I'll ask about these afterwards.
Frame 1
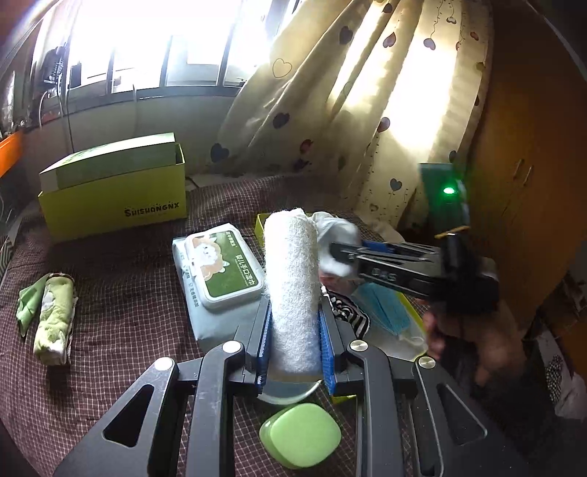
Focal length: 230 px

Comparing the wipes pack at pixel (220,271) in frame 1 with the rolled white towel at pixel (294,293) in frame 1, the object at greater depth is the wipes pack.
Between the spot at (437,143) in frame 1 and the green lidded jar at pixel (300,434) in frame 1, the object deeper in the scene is the spot at (437,143) in frame 1.
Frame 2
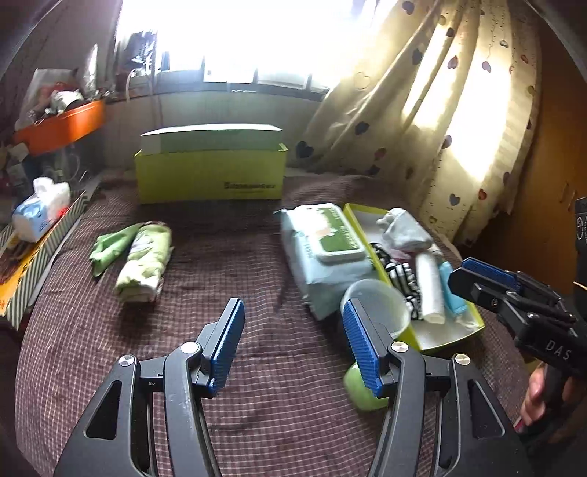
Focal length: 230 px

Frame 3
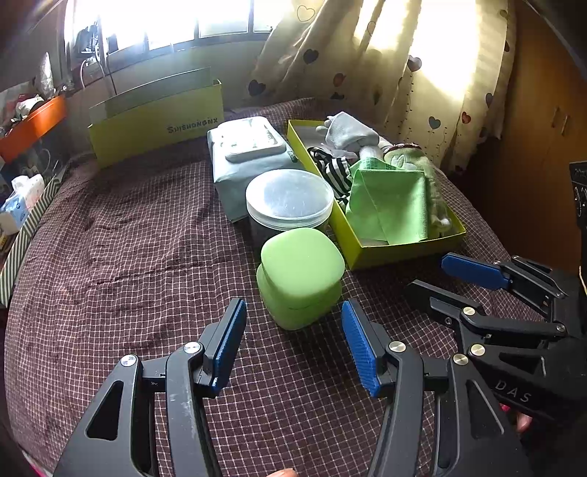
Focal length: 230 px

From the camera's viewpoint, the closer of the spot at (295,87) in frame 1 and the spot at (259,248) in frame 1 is the spot at (259,248) in frame 1.
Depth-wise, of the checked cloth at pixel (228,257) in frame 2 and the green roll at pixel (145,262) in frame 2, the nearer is the green roll.
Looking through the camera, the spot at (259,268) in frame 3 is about 156 mm away.
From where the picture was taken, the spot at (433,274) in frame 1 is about 138 mm away.
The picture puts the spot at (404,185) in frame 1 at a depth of 755 mm.
